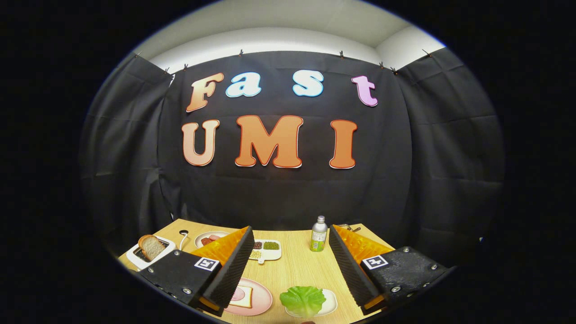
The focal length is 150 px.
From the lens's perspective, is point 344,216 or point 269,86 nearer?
point 269,86

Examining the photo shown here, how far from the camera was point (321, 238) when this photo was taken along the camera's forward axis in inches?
19.51

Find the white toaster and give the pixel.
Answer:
(137, 262)

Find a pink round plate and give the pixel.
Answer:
(263, 300)

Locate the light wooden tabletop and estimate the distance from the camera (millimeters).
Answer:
(297, 265), 429 millimeters

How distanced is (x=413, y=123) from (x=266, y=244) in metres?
1.233

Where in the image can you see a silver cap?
(321,219)

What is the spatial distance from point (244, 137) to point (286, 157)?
26.5 centimetres

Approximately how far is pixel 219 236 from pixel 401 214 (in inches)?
46.06

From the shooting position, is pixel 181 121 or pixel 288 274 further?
pixel 181 121

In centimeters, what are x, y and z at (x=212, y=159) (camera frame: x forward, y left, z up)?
(77.1, 46.3, 6.1)

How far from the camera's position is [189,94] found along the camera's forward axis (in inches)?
28.32

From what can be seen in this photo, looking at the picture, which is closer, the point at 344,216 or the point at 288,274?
the point at 288,274

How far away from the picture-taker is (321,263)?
43.4cm

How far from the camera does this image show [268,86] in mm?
731

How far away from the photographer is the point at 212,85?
72.1 centimetres

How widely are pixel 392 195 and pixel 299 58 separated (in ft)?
4.022

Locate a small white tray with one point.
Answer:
(332, 302)

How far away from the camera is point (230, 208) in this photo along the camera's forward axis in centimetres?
79.9

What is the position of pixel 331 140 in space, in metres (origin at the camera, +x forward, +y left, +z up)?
(0.770, -0.216, 0.175)

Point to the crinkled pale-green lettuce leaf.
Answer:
[303,300]

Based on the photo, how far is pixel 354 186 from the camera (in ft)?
2.625

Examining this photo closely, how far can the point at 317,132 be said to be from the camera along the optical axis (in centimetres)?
76.3
